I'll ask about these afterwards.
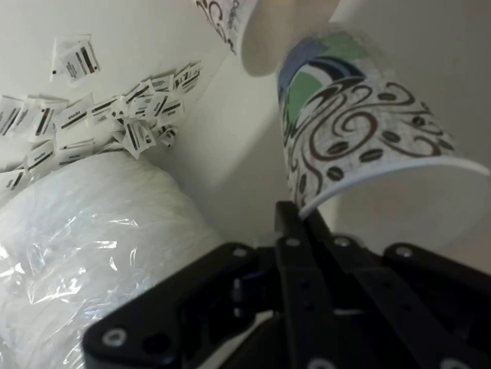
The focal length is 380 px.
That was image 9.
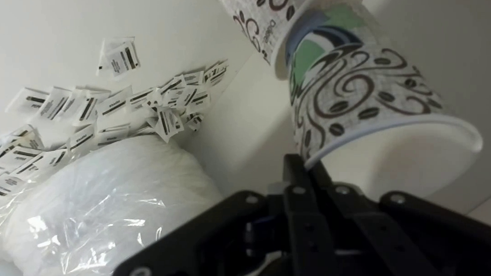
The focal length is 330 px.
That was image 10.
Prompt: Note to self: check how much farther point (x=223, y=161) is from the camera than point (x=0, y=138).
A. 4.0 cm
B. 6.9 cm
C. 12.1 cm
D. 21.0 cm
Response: D

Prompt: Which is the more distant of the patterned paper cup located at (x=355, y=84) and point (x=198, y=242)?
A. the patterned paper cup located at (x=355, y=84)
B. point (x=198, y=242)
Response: A

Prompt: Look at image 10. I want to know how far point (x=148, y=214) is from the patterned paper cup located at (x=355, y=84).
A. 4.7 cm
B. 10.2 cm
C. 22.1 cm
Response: C

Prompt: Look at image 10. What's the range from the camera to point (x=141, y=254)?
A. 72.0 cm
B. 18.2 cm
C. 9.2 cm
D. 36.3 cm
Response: C

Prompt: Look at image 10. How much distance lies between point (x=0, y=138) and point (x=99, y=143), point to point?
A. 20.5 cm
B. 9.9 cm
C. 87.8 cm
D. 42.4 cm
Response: B

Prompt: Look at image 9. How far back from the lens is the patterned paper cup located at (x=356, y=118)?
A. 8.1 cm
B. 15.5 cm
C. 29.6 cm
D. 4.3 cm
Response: B

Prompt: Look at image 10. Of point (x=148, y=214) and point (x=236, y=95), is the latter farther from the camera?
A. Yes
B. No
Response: A

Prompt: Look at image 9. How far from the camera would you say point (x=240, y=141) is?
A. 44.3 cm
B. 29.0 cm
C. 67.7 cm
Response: A

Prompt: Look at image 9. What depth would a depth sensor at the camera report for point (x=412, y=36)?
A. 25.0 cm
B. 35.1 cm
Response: B

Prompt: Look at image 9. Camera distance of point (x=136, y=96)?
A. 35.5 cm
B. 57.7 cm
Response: A

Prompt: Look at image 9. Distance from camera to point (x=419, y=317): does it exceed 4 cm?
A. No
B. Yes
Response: B

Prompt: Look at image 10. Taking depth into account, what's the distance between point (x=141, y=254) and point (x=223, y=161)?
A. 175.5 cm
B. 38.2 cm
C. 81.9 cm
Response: B

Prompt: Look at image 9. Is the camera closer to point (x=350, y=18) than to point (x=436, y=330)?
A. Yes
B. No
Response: B

